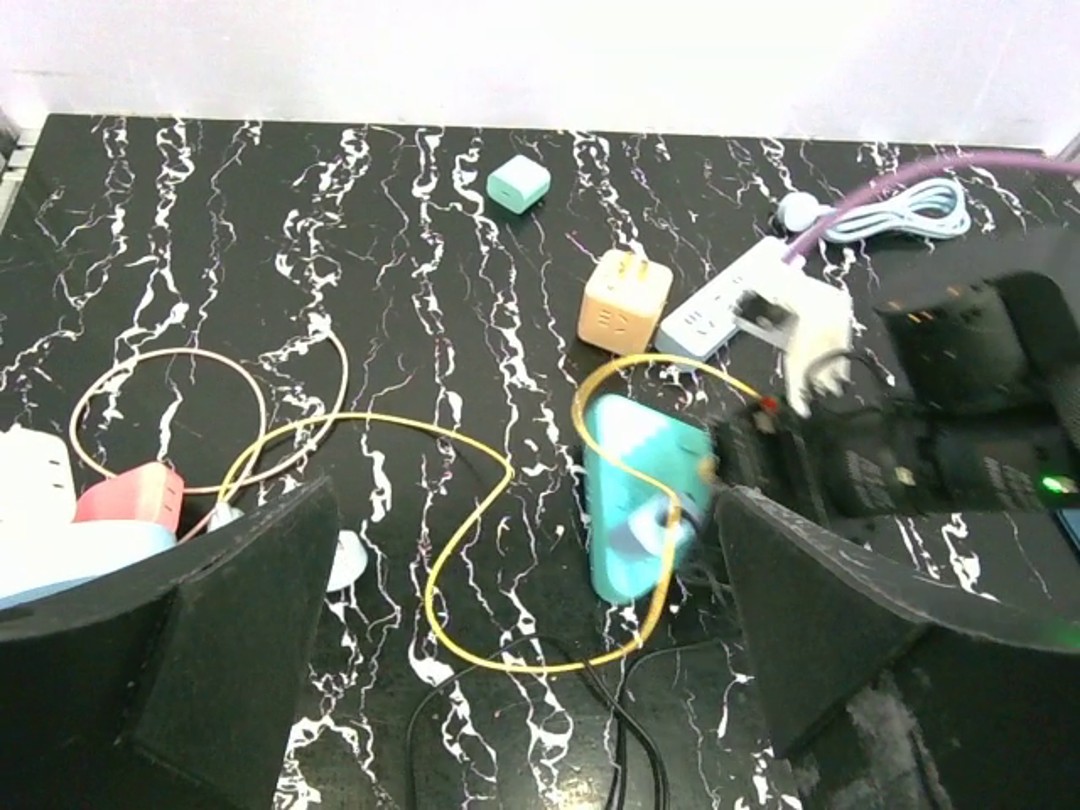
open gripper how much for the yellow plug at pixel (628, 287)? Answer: 5.8 cm
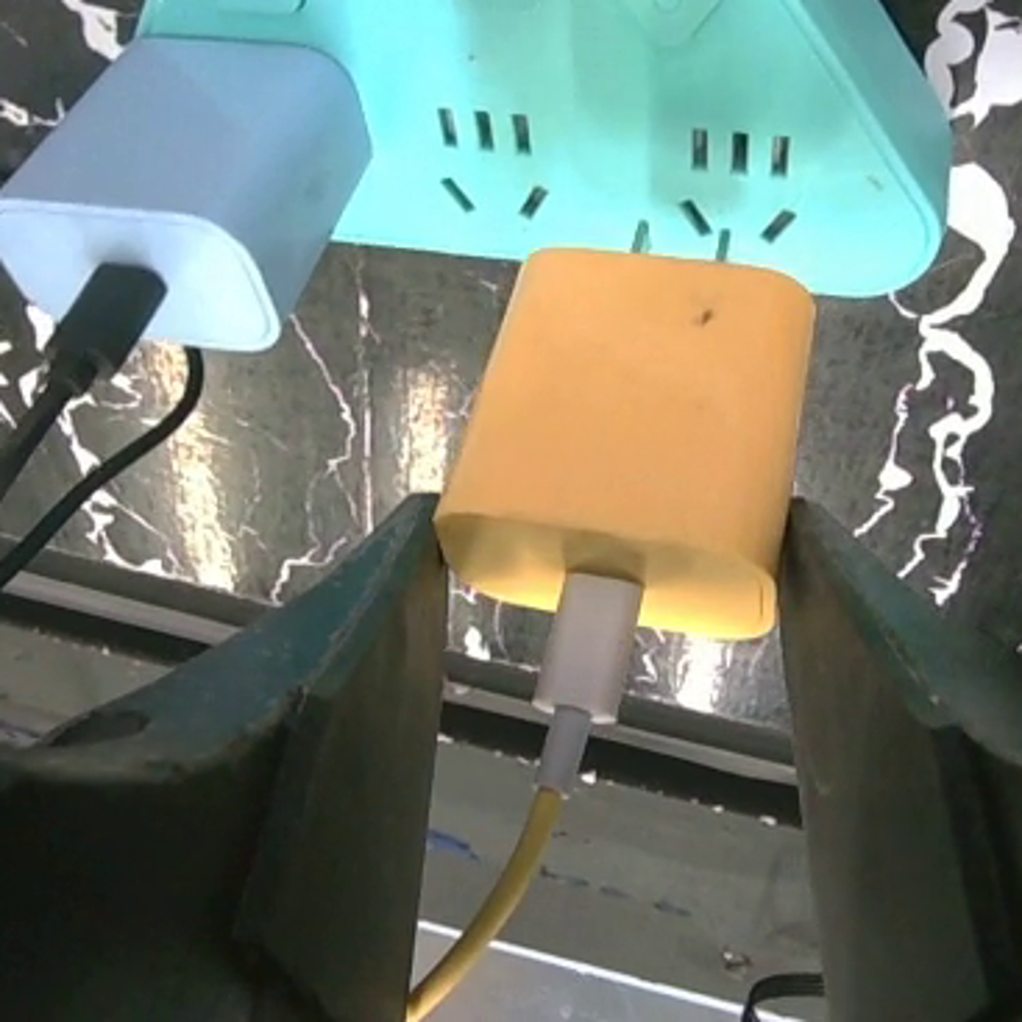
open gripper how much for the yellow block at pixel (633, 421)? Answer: 3.9 cm
